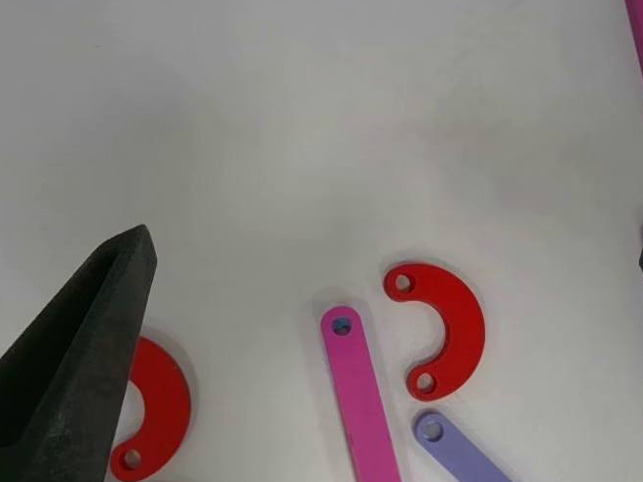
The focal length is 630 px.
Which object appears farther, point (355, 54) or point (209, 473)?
point (355, 54)

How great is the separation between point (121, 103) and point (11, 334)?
0.407 feet

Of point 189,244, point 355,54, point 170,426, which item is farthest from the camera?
point 355,54

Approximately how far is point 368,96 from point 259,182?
7.3 cm

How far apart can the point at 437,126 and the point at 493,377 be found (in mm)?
133

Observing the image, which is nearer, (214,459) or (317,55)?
(214,459)

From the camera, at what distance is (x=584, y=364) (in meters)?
0.316

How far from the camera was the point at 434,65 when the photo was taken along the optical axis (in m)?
0.336

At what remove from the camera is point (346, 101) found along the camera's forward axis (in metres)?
0.329

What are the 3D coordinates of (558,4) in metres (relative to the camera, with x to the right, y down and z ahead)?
(0.131, -0.131, 0.346)

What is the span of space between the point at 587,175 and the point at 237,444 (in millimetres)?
229

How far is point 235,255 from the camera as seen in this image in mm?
314

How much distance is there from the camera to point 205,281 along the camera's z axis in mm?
311

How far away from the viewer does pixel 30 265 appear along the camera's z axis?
1.010 ft

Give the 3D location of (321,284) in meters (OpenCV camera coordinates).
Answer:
(0.001, 0.022, 0.314)

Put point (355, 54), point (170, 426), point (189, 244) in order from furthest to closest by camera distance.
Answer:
point (355, 54), point (189, 244), point (170, 426)

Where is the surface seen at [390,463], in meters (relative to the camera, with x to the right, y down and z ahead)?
(0.033, 0.107, 0.294)

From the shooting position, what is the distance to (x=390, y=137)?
0.328 metres

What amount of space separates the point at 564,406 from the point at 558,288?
6.1 centimetres

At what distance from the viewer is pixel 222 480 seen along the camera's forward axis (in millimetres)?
297

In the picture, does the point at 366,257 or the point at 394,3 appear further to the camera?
the point at 394,3

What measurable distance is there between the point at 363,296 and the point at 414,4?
6.27 inches

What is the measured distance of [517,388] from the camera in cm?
31.2
